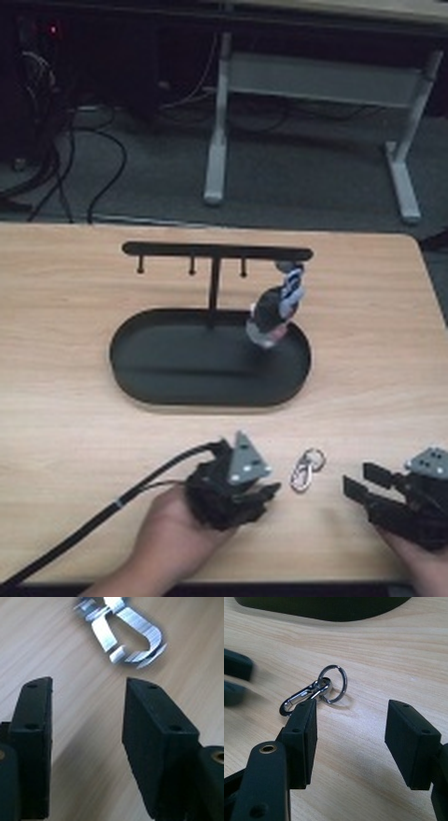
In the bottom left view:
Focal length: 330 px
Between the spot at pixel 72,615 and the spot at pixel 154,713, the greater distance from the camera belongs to the spot at pixel 72,615.
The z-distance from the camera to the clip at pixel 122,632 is 153 mm.
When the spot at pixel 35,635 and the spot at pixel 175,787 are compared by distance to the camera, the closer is the spot at pixel 175,787.
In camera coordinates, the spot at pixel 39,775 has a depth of 72 mm.
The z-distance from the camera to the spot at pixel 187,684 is 145 mm.
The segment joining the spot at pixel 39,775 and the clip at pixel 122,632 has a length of 97 mm.
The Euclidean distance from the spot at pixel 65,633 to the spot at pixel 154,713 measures 81 mm.
